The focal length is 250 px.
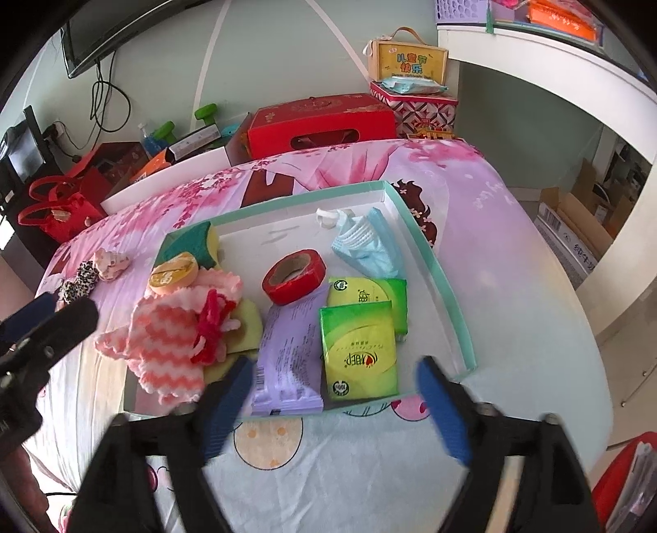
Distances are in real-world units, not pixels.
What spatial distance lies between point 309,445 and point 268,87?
2.736 feet

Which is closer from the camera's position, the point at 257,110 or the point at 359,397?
the point at 359,397

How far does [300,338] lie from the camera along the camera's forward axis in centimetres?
16.3

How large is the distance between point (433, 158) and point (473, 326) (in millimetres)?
307

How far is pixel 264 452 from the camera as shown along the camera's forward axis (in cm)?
15.4

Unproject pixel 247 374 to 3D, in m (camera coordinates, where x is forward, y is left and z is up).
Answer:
(0.095, 0.035, -0.035)

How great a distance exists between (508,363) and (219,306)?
0.765 feet

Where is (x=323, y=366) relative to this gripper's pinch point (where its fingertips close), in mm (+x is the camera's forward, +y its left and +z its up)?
(41, 7, -17)

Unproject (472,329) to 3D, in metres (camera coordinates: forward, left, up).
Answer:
(0.188, -0.117, -0.034)

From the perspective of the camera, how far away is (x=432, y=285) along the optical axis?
0.21 m

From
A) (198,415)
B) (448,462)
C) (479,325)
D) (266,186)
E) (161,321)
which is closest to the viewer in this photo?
(198,415)

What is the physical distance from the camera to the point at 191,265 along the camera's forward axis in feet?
0.63

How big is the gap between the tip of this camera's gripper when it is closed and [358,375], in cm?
3.4

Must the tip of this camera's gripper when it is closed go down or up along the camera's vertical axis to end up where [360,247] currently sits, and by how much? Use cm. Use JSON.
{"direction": "up", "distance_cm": 6.7}

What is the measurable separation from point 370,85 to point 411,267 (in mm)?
666

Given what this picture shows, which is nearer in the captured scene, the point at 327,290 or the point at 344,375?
the point at 344,375

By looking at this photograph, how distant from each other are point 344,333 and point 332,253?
116 millimetres

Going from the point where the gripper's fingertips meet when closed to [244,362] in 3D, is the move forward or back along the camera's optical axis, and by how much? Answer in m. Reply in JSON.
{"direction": "back", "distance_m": 0.033}

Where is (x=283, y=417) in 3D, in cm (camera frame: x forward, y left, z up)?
(14.3, 3.1, -8.1)

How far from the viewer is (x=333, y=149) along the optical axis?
0.41 m

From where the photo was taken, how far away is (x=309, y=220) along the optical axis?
0.946 ft

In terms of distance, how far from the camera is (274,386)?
152mm

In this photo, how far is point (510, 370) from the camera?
0.531 feet

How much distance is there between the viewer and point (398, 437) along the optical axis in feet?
0.50

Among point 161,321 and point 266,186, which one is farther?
point 266,186

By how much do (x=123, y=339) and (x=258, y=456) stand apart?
13.4 centimetres

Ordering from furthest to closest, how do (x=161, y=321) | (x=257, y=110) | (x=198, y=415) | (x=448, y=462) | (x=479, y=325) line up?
(x=257, y=110)
(x=479, y=325)
(x=161, y=321)
(x=448, y=462)
(x=198, y=415)
